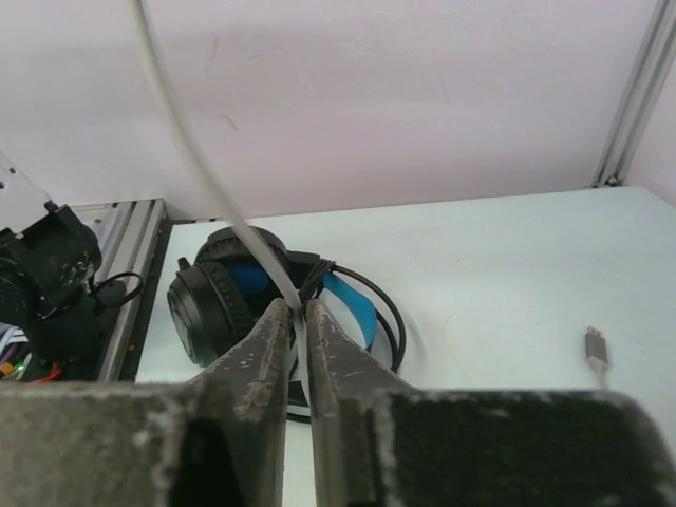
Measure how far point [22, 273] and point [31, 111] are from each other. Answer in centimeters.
37.1
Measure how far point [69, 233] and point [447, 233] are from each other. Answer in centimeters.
44.9
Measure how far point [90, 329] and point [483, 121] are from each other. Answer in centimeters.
60.4
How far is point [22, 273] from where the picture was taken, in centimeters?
33.8
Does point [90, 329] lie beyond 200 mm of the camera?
yes
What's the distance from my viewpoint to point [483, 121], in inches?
27.8
